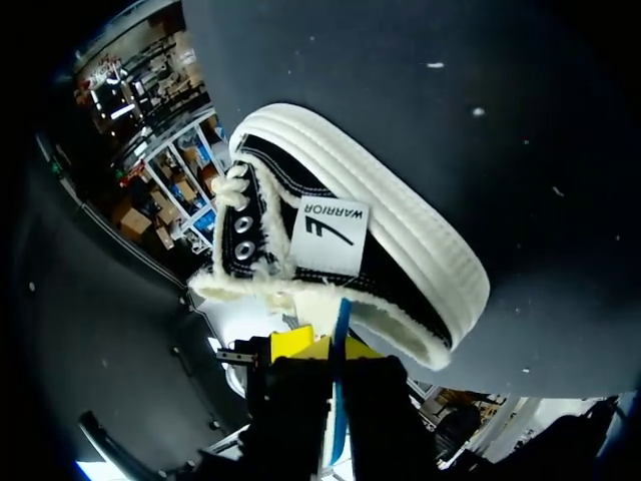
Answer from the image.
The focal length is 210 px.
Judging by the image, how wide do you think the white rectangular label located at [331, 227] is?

roughly 3.4 cm

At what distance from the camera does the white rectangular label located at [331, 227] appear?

roughly 9.8 cm

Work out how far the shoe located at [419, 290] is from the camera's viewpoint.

roughly 8.9 cm

